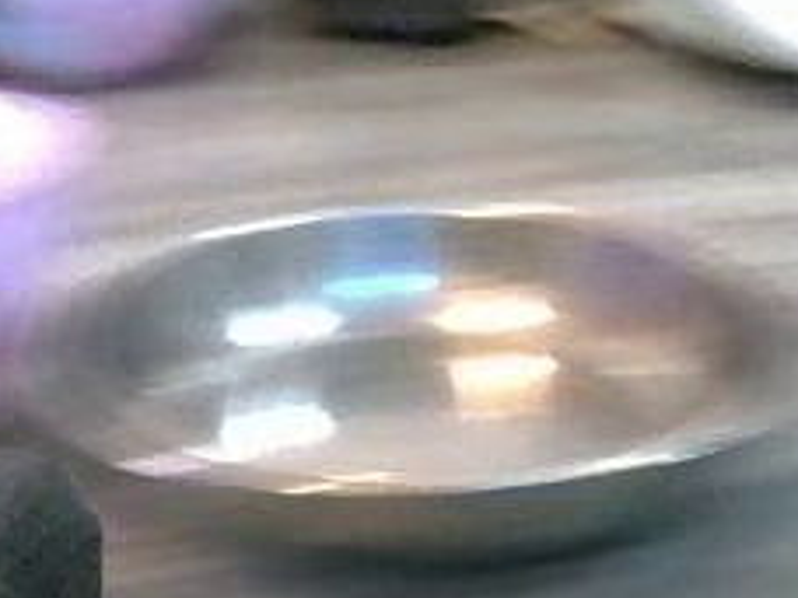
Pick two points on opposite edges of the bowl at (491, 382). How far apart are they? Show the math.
Real size ≈ 15.0 cm
Endpoints: (26, 382), (778, 382)
Size in pixels = 778 - 26 = 752 px
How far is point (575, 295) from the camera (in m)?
0.337
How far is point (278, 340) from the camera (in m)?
0.325
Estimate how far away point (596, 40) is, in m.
0.756
